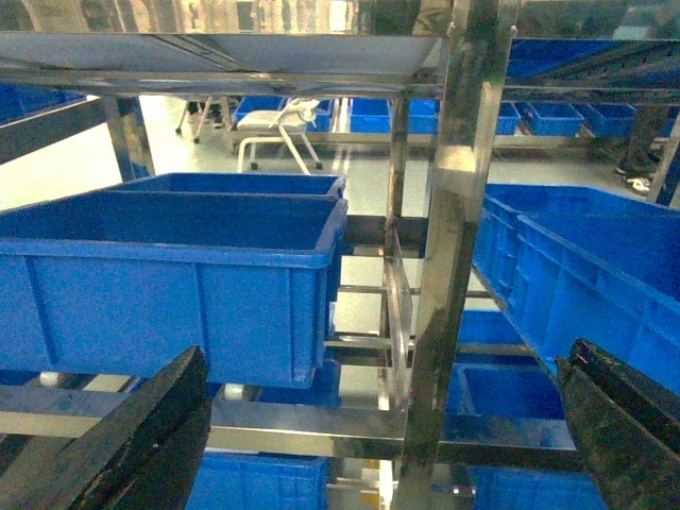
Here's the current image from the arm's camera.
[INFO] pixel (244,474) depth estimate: 28.2 inches
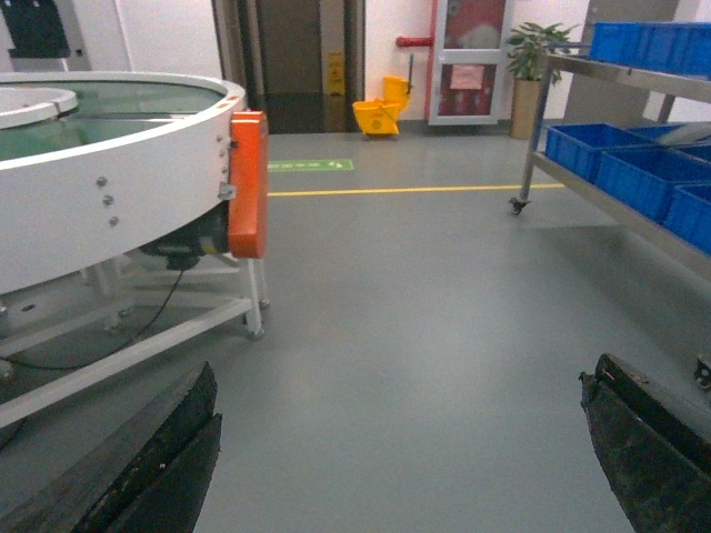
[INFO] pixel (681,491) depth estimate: 2.8 inches
